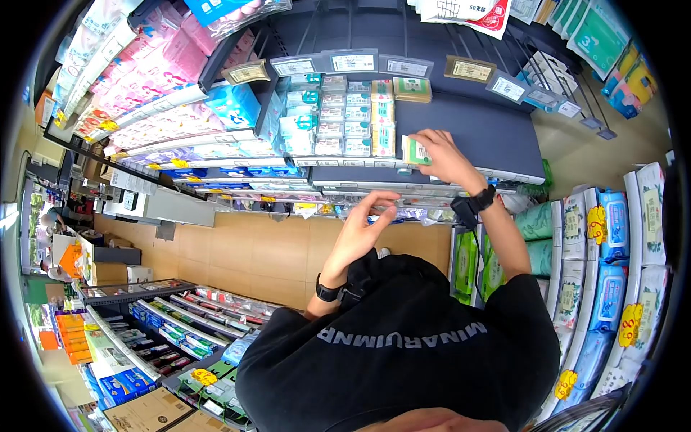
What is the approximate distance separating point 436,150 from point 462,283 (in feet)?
3.860

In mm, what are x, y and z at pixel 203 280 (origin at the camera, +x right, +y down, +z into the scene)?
(-1320, 626, 1764)

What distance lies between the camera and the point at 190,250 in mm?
1813

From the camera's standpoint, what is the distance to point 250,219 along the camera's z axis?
1698mm

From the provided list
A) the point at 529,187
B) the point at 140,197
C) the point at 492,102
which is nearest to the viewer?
the point at 492,102

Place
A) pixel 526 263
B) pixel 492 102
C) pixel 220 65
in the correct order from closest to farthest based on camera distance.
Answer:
pixel 220 65 → pixel 526 263 → pixel 492 102

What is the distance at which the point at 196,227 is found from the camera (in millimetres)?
1751

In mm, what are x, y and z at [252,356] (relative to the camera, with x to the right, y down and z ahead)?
(-128, 204, 257)

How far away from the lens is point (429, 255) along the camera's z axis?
1.583m

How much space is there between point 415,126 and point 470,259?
947 mm

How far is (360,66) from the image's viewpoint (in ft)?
0.908

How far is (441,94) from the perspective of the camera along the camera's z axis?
60.4 cm

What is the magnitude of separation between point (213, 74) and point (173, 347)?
1.186 metres

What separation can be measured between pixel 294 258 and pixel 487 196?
1564 mm

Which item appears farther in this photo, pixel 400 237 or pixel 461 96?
pixel 400 237

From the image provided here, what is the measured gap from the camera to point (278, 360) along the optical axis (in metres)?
0.248

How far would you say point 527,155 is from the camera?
57.6cm

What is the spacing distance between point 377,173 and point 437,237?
957 millimetres

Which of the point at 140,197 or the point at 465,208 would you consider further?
the point at 140,197

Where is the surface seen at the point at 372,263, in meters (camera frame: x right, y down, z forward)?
(0.092, 0.141, 0.636)

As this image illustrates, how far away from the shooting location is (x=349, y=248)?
1.177 ft

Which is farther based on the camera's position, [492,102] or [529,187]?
[529,187]

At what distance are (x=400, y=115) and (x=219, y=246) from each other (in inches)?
70.75
